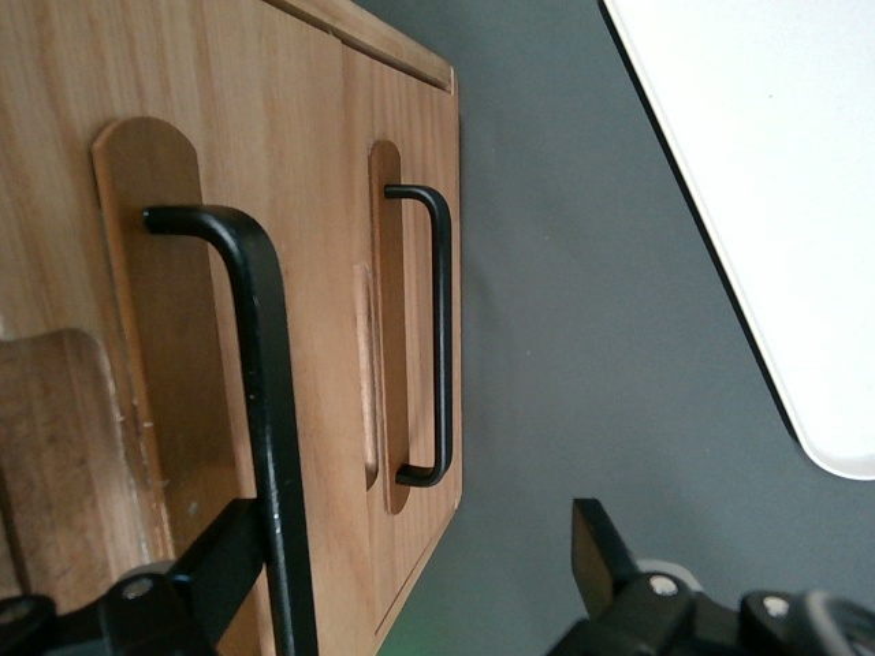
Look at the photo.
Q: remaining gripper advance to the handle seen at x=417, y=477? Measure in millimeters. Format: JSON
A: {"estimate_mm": 142}
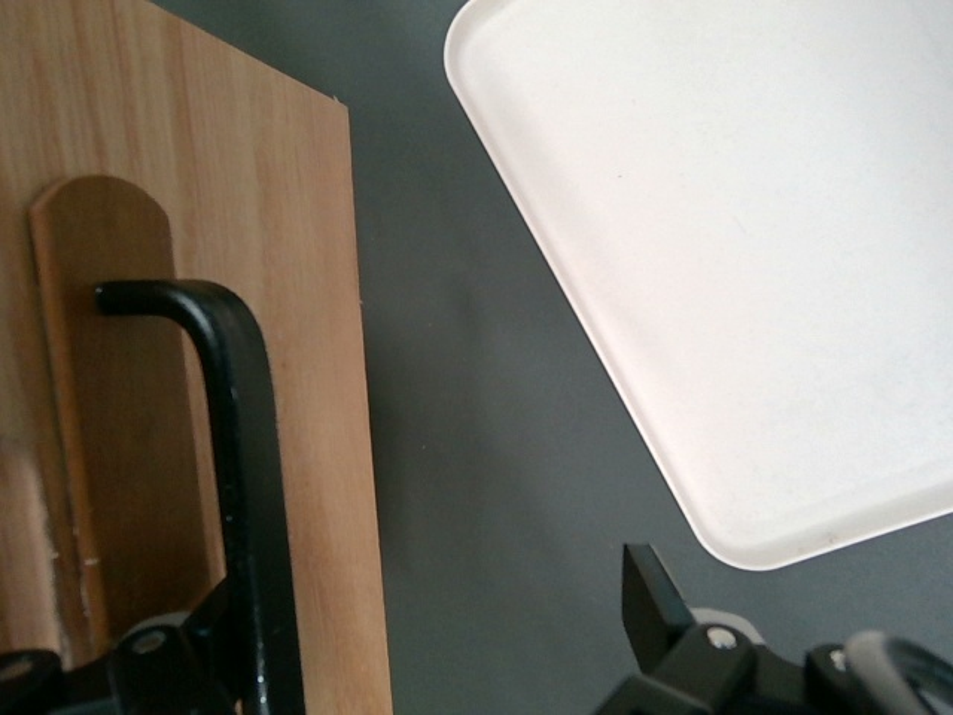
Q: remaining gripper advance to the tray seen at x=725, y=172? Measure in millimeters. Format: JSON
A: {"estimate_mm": 184}
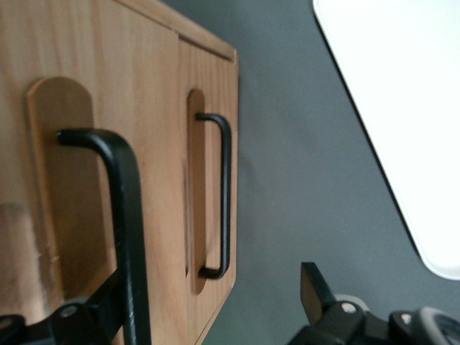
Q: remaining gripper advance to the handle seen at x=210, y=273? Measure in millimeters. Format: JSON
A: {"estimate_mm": 124}
